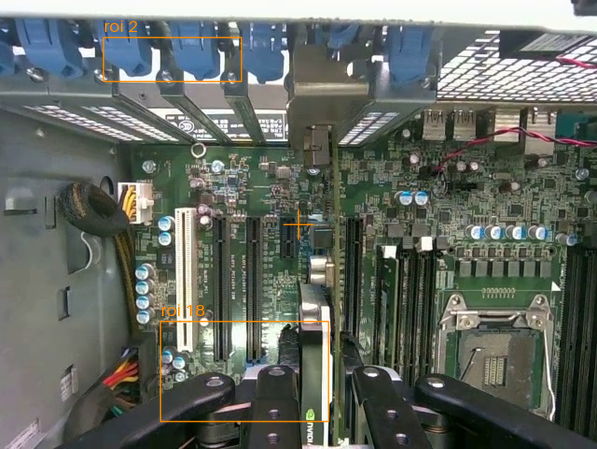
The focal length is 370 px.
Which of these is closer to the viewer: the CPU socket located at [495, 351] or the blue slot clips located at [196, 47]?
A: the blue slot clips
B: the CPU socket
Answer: A
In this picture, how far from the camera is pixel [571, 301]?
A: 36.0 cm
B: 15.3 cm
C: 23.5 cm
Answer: C
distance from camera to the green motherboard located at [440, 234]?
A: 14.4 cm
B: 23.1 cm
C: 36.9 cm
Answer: B
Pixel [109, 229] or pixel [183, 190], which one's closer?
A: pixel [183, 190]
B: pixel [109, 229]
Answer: B
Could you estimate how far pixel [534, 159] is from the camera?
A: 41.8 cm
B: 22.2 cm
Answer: B
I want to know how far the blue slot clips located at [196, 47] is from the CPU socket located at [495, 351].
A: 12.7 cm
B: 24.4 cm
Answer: B
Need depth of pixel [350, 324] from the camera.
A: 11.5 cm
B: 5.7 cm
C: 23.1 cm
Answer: C
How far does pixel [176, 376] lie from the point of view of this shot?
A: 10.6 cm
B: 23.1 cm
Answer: B
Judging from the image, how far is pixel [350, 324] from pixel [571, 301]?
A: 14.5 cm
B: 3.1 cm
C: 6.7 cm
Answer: A
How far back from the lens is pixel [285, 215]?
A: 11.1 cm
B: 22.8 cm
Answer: B
